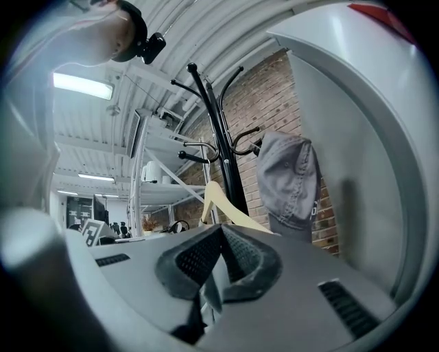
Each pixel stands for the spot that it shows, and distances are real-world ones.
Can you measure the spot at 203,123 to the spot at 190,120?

0.341m

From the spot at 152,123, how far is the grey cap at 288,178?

1.811m

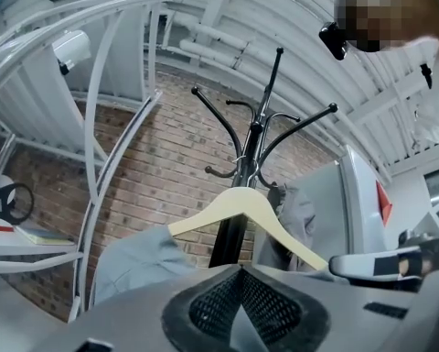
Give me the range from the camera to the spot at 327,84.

1.172m

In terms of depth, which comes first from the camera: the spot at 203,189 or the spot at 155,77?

the spot at 203,189

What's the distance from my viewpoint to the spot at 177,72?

1.158m

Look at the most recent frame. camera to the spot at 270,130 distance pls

1.208m

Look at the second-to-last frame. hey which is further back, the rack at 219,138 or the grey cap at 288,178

the rack

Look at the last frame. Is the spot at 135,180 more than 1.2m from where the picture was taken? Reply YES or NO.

NO

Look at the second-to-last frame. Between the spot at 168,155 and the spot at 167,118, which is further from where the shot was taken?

the spot at 167,118

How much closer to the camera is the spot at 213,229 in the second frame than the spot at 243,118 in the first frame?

0.162m

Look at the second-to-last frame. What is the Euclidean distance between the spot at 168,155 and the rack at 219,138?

0.996m

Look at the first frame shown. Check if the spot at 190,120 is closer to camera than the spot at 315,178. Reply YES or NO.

NO

